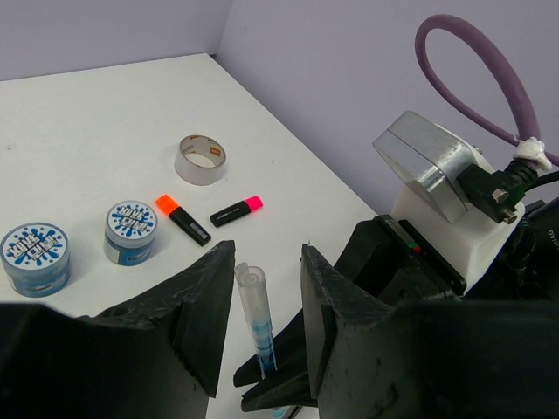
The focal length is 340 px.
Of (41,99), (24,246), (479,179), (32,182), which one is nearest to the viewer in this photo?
(479,179)

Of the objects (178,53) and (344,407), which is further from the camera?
(178,53)

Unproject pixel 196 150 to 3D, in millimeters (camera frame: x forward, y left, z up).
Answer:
(650, 158, 118)

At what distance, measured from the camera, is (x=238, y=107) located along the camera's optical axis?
31.66 inches

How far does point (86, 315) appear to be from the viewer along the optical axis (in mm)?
418

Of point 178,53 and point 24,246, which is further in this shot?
point 178,53

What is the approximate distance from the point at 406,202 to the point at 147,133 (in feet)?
1.874

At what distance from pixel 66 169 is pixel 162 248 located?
0.195 metres

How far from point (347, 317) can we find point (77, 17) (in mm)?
731

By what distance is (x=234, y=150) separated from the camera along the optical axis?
0.711 metres

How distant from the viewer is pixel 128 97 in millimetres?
678

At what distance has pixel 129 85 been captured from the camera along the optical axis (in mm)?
700

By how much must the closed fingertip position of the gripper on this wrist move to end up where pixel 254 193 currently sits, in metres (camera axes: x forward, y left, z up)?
(0.513, 0.042, 0.054)

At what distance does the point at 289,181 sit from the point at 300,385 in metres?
0.563

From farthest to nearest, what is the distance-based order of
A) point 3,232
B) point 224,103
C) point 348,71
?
1. point 224,103
2. point 348,71
3. point 3,232

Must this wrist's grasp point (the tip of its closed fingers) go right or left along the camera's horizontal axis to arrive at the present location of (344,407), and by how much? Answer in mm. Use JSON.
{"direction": "right", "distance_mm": 18}

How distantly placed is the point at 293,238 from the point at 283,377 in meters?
0.454

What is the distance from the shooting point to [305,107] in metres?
0.827

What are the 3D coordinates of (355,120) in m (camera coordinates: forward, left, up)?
(0.764, -0.170, 0.205)

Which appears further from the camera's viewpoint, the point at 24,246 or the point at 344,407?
the point at 24,246

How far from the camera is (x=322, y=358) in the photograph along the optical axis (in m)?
0.074

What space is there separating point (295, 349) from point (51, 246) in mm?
331

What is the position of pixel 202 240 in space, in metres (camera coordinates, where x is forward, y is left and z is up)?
(0.540, 0.122, -0.044)

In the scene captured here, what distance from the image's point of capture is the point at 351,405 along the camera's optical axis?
0.193 feet

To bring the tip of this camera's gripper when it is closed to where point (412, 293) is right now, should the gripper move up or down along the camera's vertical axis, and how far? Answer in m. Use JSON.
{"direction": "down", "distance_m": 0.020}

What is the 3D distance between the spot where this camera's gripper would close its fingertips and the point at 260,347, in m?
0.054

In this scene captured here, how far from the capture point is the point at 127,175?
0.568 m
